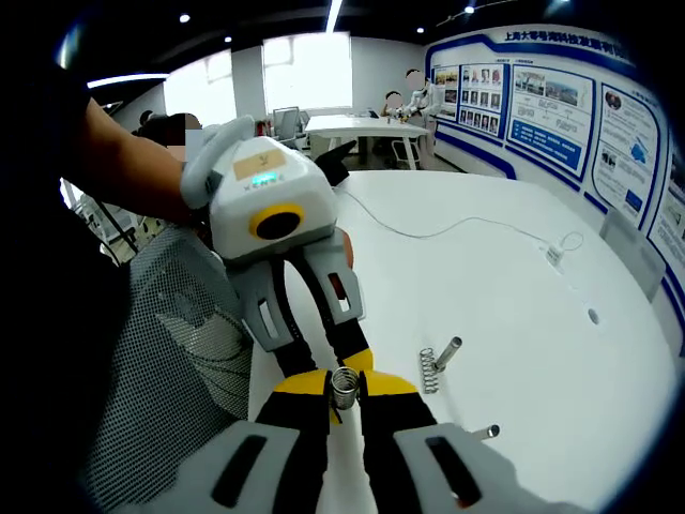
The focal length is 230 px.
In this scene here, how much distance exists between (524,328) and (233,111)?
16.347ft

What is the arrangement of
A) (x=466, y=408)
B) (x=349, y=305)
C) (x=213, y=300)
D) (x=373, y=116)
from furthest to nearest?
1. (x=373, y=116)
2. (x=213, y=300)
3. (x=466, y=408)
4. (x=349, y=305)

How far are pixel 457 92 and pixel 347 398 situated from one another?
13.462ft

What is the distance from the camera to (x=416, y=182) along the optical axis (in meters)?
0.632

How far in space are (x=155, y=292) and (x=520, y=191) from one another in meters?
1.073

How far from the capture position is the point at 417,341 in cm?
25.1

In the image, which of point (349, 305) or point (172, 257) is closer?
point (349, 305)

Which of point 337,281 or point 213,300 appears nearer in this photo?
point 337,281

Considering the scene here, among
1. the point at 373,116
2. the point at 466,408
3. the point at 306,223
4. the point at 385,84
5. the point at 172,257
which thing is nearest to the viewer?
the point at 306,223

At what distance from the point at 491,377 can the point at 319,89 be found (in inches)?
183.63

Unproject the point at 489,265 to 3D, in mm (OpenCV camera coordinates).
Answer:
(257, 1, 348)

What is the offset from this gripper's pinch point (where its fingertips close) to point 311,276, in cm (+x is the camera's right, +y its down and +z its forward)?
(-2.8, -5.3, 2.9)

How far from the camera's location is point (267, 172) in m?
0.092

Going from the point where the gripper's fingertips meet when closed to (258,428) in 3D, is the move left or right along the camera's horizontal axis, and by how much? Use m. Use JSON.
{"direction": "left", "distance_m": 0.030}

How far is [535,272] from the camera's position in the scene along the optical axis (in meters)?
0.327

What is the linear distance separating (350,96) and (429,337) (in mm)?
4600

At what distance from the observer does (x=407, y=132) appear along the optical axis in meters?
1.814

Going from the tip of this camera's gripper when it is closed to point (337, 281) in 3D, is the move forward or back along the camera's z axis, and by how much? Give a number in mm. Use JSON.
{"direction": "forward", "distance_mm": 27}

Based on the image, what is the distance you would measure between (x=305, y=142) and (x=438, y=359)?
3.193m

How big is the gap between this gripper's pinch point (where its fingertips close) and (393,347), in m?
0.136

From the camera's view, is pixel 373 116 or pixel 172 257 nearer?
pixel 172 257

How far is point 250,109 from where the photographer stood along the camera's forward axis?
10.989 feet

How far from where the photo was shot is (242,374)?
245 mm

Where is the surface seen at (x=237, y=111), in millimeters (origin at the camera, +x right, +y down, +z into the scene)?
(-2153, -3008, 3314)

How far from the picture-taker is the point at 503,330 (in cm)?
24.7

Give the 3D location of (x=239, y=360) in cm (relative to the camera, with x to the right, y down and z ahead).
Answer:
(-13.9, 12.4, 25.2)

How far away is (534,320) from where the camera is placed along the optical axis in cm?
25.0
